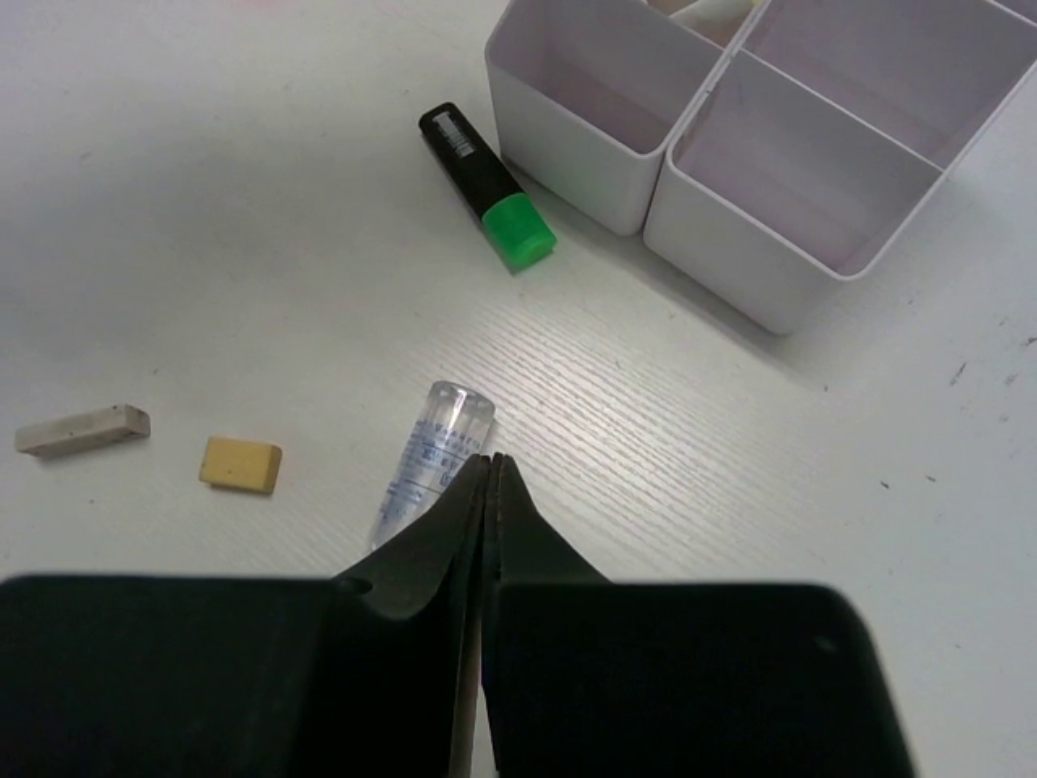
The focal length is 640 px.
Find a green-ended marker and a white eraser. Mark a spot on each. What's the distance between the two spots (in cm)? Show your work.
Green-ended marker: at (506, 211), depth ≈ 32.2 cm
White eraser: at (109, 425), depth ≈ 29.8 cm
Difference across the image ≈ 21.6 cm
Depth difference = 32.2 - 29.8 = 2.4 cm
Total distance = sqrt(difference across the image^2 + depth difference^2) = sqrt(21.6^2 + 2.4^2) = 21.7 cm
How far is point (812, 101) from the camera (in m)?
0.250
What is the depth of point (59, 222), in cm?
34.9
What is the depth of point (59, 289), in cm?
33.9
